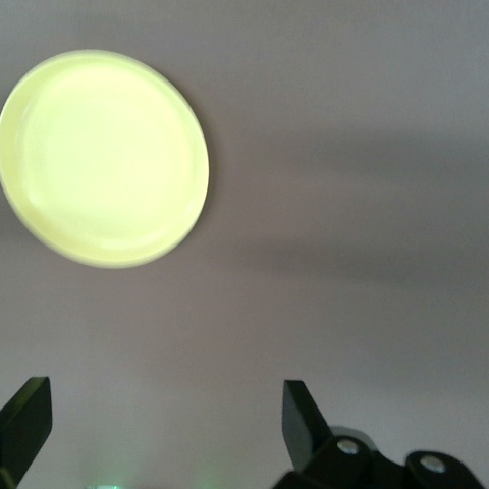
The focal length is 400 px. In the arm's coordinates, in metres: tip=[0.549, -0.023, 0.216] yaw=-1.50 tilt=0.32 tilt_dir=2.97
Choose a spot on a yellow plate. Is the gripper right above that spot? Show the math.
Yellow plate: pixel (103, 157)
Going straight down, the gripper lands at: (200, 215)
Gap right in the image ≈ -0.086 m
Gap up in the image ≈ 0.051 m
Image right, in the arm's axes = (cos(yaw), sin(yaw)) = (cos(-1.50), sin(-1.50)) = (0.071, -0.997)
Image up, in the arm's axes = (-sin(yaw), cos(yaw)) = (0.997, 0.071)
Move = gap right × image right + gap up × image up = -0.086 × (0.071, -0.997) + 0.051 × (0.997, 0.071) = (0.045, 0.089) m
Target = tip + move = (0.549, -0.023) + (0.045, 0.089) = (0.594, 0.066) m
Distance to move = √(0.045² + 0.089²) = 0.100 m
Lined up (within 0.02 m)? 0.100 ≥ 0.02, so no
